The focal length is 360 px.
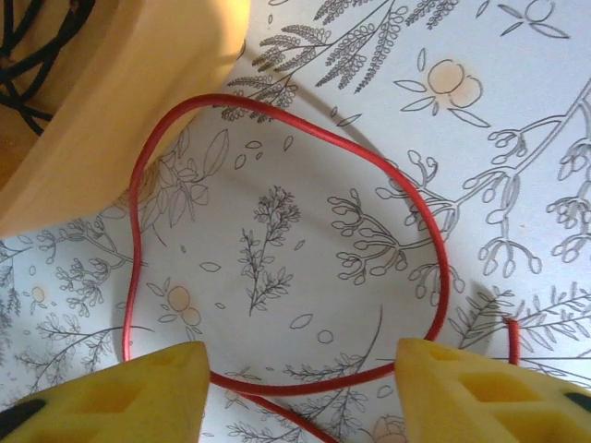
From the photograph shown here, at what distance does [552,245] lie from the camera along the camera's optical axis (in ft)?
0.364

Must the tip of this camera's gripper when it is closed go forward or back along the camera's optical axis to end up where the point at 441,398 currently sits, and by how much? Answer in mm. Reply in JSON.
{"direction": "back", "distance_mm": 26}

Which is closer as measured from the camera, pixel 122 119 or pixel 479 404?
pixel 479 404

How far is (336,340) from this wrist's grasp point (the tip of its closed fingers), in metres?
0.051

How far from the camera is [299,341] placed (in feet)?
0.479

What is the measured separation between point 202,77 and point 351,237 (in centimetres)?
7.5

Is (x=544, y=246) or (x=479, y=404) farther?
(x=544, y=246)

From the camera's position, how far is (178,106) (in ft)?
0.369

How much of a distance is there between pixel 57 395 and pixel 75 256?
0.439ft

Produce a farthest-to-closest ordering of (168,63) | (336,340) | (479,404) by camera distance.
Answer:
1. (336,340)
2. (168,63)
3. (479,404)

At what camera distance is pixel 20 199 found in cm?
9.5

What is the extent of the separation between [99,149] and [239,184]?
5.3cm

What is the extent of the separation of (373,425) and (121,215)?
14.2 centimetres

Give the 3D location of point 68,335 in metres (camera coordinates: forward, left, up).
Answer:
(0.192, 0.124, -0.062)

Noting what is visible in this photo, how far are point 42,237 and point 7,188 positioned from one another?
112mm

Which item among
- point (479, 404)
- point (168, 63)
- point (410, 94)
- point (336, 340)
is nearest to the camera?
point (479, 404)

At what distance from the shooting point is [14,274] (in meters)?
0.199

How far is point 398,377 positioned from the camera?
0.094 metres

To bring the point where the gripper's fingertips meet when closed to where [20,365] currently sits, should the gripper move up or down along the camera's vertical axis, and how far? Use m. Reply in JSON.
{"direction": "down", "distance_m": 0.049}

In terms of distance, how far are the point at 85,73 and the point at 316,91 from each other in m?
0.074

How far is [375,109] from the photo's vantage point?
0.400 ft

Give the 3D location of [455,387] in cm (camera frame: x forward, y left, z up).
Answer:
(6.6, -2.9, -3.1)

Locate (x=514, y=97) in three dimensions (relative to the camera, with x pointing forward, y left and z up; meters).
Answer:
(0.108, -0.066, 0.038)

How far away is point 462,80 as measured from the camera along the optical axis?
0.367 feet

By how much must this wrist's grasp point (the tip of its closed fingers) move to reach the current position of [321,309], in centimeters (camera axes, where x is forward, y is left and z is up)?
(4.8, -0.8, 0.1)

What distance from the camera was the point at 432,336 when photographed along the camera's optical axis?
12.7 cm
